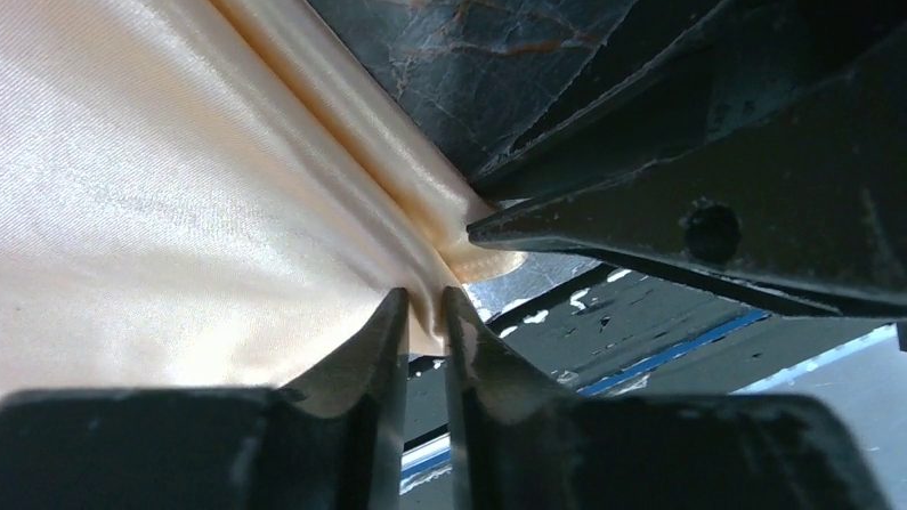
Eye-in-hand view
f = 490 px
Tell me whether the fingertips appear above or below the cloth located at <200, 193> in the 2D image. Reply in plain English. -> In the 2D image, the fingertips are below the cloth located at <200, 193>.
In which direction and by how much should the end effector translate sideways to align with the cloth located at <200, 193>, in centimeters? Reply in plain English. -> The lateral shift required before the jaws line up with the cloth located at <200, 193> is 5.8 centimeters to the left.
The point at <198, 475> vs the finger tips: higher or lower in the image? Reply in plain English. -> The point at <198, 475> is lower in the image.
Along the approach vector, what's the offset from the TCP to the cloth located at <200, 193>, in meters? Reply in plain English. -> Projected onto the approach axis, the distance from the fingertips to the cloth located at <200, 193> comes to 0.010 meters.
